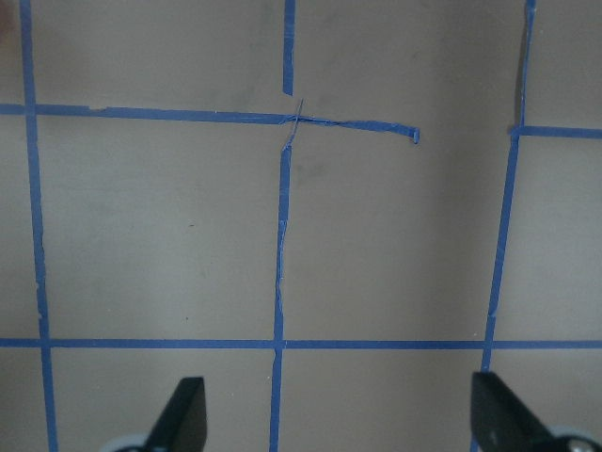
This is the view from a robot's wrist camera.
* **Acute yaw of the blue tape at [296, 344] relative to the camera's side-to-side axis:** 2°
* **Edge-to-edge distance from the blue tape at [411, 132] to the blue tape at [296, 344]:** 21.8 cm
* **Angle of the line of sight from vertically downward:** 12°
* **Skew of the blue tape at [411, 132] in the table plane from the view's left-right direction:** 4°
